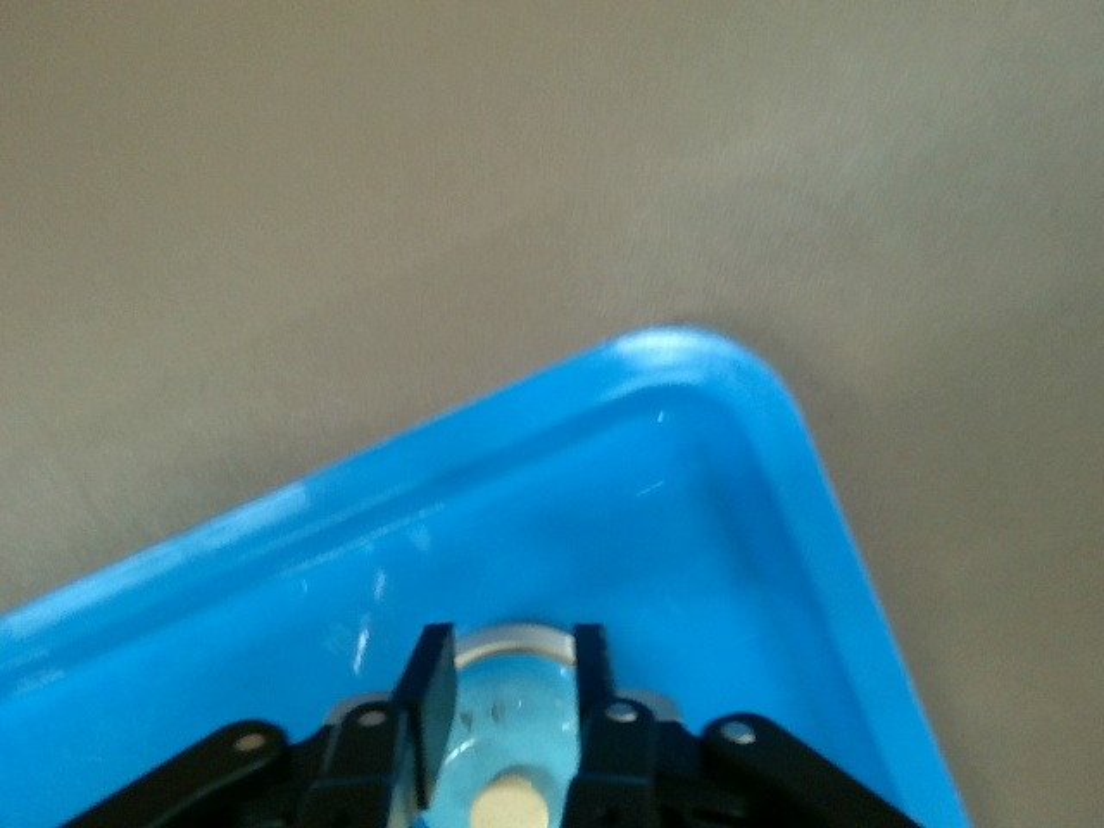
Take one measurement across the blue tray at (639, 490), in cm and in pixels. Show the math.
True size ≈ 20.1 cm
Opposite edges: (87, 578), (866, 578)
Size in the image = 866 - 87 = 779 px
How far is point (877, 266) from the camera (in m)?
0.198
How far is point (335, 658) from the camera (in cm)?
20.7
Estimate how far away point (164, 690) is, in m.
0.208
